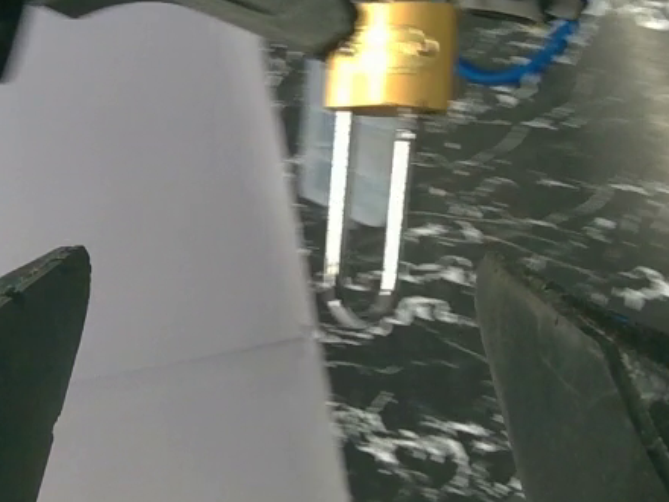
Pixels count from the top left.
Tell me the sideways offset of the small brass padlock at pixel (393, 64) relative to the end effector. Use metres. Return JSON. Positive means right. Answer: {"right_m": 0.027}
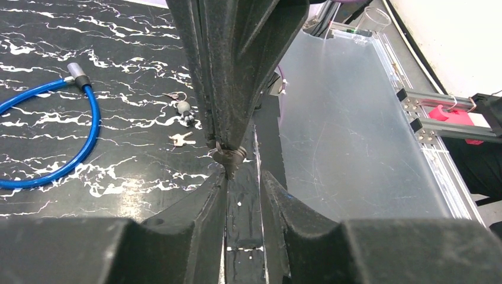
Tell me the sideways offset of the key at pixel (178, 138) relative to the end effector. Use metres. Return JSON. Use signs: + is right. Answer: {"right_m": -0.128}
